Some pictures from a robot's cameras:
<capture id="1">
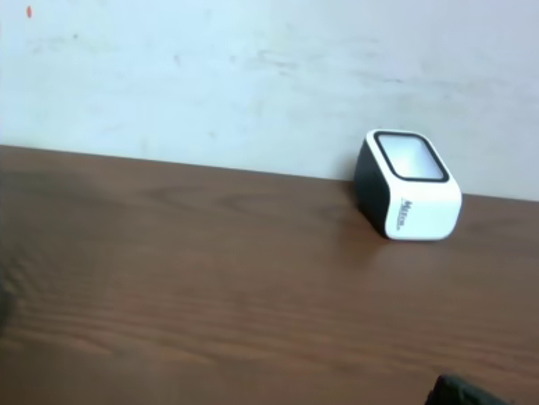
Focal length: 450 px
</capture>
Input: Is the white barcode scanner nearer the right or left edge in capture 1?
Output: right
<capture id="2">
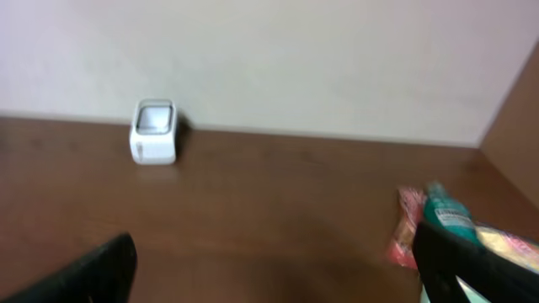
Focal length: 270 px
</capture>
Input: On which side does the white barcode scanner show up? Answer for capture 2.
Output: left
